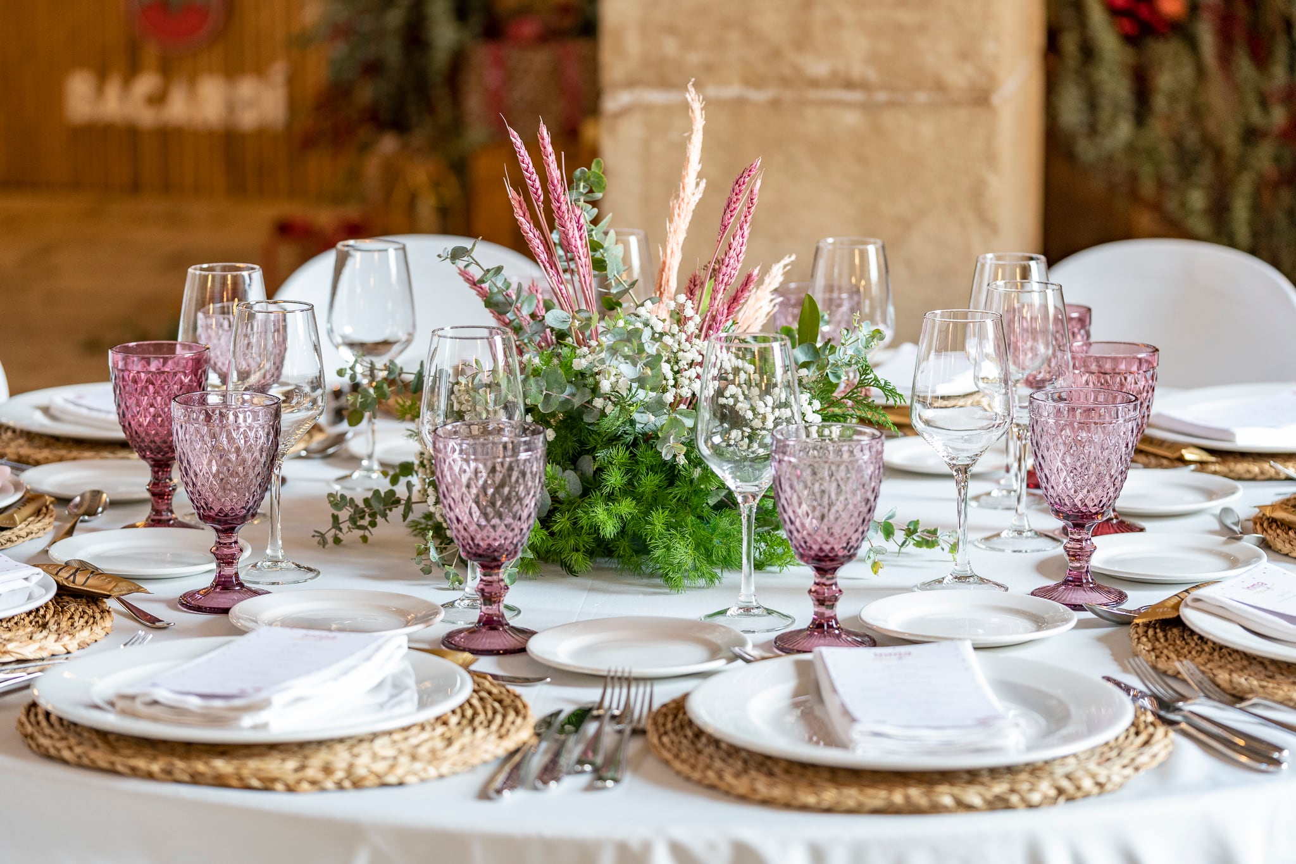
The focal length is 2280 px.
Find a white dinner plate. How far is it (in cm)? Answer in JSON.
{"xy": [810, 736], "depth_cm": 152.8}
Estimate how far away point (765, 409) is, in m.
1.753
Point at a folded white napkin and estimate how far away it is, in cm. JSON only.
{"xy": [279, 682], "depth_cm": 152.9}
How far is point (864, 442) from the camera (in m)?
1.676
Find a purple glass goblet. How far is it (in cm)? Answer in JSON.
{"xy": [489, 516], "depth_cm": 170.1}
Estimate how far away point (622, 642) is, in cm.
174.4
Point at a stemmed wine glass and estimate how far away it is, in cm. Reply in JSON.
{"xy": [747, 442], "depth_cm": 177.3}
